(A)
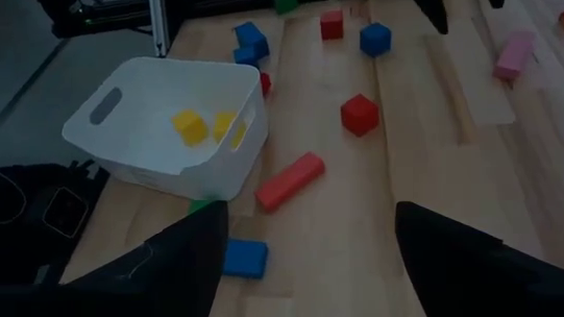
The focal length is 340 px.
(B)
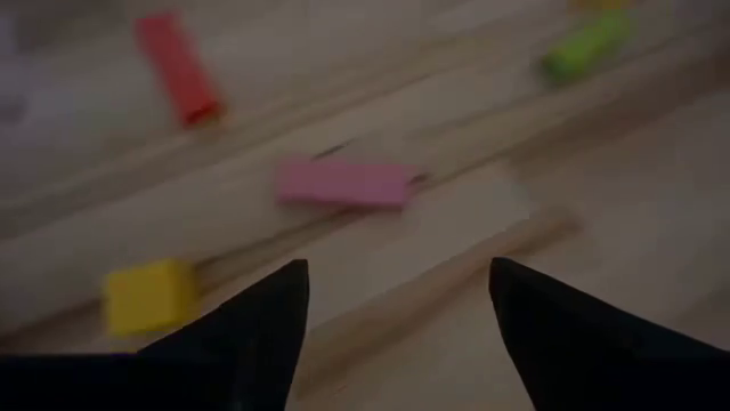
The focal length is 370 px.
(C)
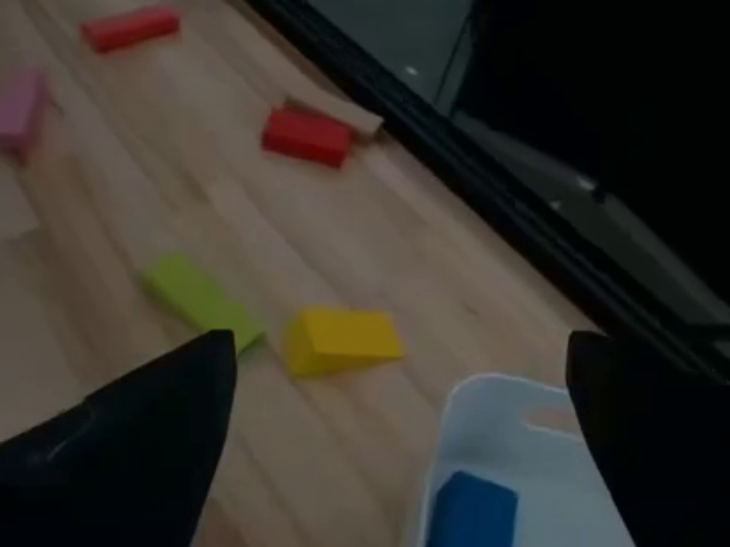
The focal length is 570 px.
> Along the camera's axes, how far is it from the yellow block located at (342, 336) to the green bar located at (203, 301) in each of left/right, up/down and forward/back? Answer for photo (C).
3.0 inches left, 0.7 inches up, 0.1 inches forward
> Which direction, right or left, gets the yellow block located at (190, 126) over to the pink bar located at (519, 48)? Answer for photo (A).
right
